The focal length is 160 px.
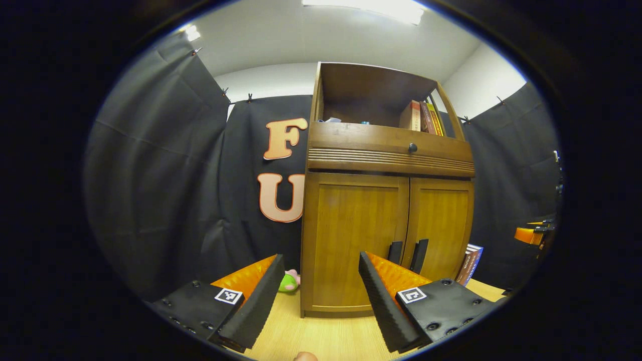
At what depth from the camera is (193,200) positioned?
66.4cm

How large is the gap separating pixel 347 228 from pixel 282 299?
0.546m

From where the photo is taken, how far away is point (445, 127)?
0.875 m

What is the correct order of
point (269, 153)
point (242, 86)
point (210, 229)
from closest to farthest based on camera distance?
point (210, 229), point (269, 153), point (242, 86)

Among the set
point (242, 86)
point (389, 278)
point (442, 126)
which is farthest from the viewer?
point (242, 86)

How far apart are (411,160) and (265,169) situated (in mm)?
853

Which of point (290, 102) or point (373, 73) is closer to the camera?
point (373, 73)

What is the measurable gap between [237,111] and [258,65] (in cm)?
118.1

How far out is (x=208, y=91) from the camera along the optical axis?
681 millimetres

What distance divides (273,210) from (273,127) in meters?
0.653

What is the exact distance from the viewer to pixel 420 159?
1.344 feet

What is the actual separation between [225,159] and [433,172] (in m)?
1.133

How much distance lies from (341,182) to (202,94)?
99.8cm

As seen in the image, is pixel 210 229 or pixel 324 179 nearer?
pixel 324 179

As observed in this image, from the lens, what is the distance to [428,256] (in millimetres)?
374

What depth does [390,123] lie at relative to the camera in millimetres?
864

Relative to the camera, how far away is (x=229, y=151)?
3.190ft

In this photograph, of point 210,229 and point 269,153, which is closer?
point 210,229

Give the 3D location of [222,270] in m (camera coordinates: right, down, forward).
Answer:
(-0.607, 0.629, 0.719)

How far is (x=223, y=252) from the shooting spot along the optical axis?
77.4 cm

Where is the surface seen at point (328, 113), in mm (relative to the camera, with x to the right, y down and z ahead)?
(54, -460, 867)

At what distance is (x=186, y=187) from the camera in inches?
23.67

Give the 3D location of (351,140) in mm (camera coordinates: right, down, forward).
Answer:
(90, -131, 430)
